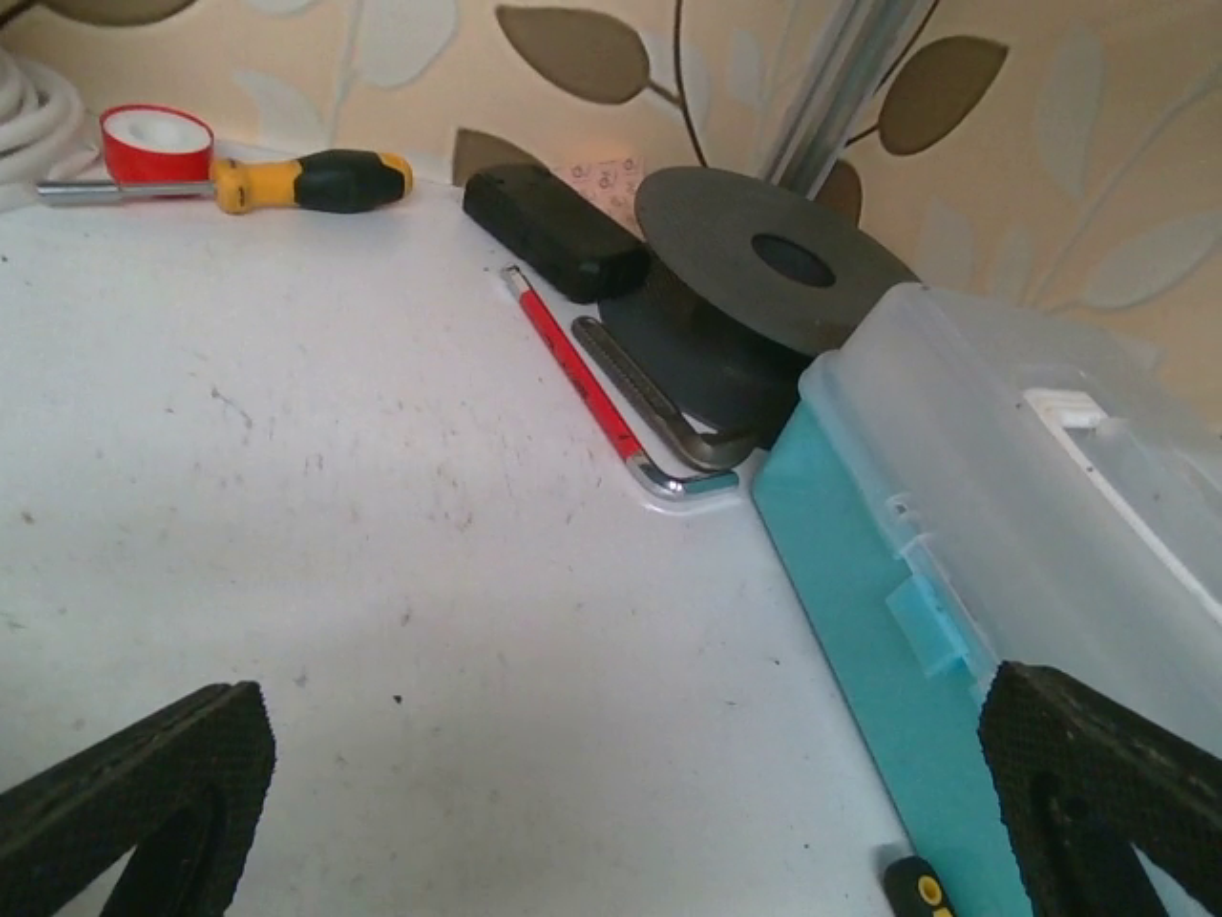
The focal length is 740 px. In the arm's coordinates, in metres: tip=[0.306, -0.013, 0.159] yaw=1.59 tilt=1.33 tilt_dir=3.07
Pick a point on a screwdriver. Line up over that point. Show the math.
Screwdriver: at (333, 180)
Spot straight below the gripper: below the image
Error right in the image ≈ -0.126 m
Error up in the image ≈ 0.360 m
Image right, in the arm's axes = (cos(yaw), sin(yaw)) = (cos(1.59), sin(1.59)) = (-0.019, 1.000)
Image up, in the arm's axes = (-sin(yaw), cos(yaw)) = (-1.000, -0.019)
Move = error right × image right + error up × image up = -0.126 × (-0.019, 1.000) + 0.360 × (-1.000, -0.019) = (-0.358, -0.133) m
New position = tip + move = (0.306, -0.013) + (-0.358, -0.133) = (-0.052, -0.146) m
Distance to move = √((-0.358)² + (-0.133)²) = 0.382 m
Lined up already (within 0.02 m)? 0.382 ≥ 0.02, so no
